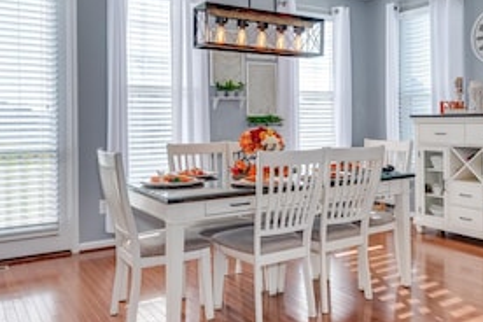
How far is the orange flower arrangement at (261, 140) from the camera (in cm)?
332.4
